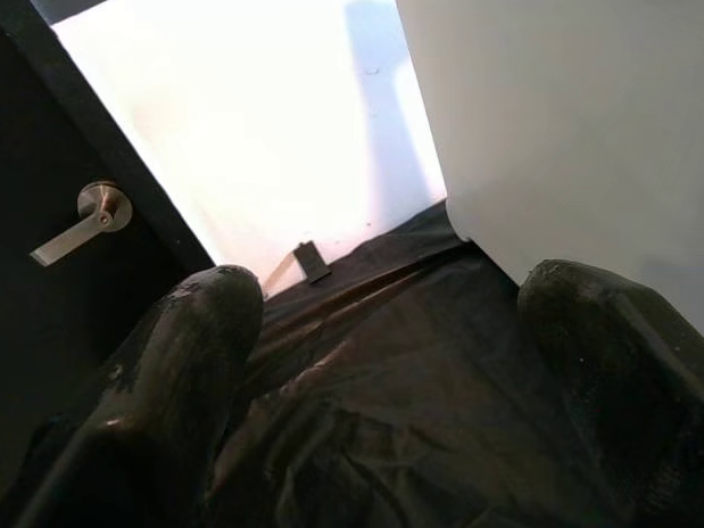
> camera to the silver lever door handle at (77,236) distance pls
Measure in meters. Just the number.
0.576
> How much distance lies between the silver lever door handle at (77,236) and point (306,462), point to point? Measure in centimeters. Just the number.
42.0
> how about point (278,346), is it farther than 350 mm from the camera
yes
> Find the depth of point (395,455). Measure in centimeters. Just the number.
33.7
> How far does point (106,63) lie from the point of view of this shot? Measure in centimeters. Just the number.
45.9
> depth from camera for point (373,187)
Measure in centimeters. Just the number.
59.2
